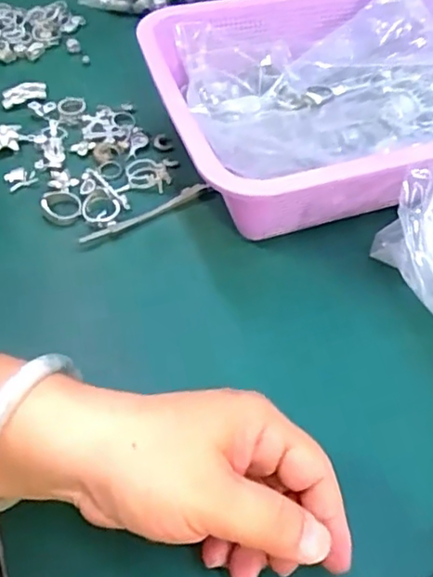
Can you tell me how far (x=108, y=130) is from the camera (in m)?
0.48

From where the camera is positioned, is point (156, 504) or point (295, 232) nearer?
point (156, 504)

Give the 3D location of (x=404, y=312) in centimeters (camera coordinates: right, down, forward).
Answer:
(12.3, 1.5, 39.1)

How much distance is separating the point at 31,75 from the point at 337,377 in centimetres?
37.5

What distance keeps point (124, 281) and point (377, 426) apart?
18.2 centimetres

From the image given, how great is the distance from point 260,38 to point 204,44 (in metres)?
0.05

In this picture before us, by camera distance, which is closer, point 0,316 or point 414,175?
point 414,175

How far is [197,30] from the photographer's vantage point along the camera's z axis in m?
0.46

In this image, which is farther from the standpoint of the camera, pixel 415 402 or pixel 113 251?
pixel 113 251

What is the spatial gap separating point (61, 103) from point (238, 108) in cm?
15.8

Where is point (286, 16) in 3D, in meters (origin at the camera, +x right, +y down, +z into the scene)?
(0.059, -0.232, 0.485)

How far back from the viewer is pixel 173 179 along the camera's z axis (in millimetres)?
454

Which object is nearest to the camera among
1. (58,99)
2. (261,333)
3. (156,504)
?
(156,504)

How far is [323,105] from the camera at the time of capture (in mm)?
454

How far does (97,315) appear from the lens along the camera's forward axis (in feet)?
1.29

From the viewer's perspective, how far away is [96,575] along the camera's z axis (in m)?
0.30

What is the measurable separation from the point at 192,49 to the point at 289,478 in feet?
1.11

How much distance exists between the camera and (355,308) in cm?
39.6

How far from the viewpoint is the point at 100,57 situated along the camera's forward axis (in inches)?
21.79

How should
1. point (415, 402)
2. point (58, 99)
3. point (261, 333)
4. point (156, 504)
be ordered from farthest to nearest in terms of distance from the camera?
point (58, 99)
point (261, 333)
point (415, 402)
point (156, 504)

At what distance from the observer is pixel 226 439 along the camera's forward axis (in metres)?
0.25

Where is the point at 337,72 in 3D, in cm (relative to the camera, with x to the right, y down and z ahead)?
(10.0, -17.8, 47.5)

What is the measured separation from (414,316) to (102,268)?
8.15 inches
